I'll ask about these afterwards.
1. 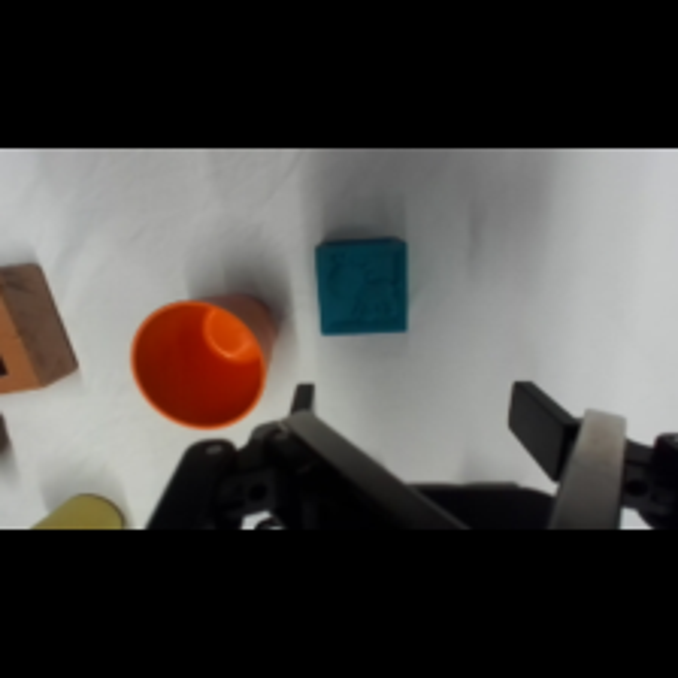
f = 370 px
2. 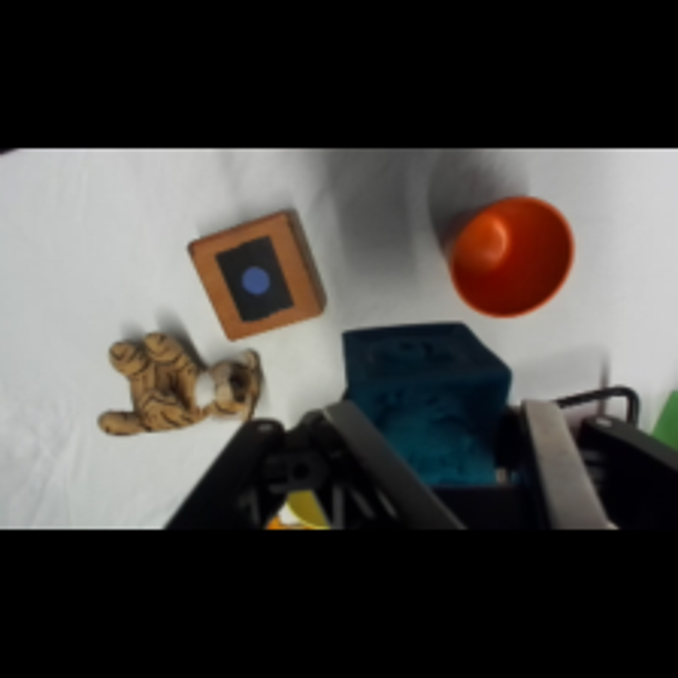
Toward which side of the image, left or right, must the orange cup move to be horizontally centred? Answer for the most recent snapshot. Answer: left
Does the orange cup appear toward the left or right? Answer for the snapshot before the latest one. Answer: left
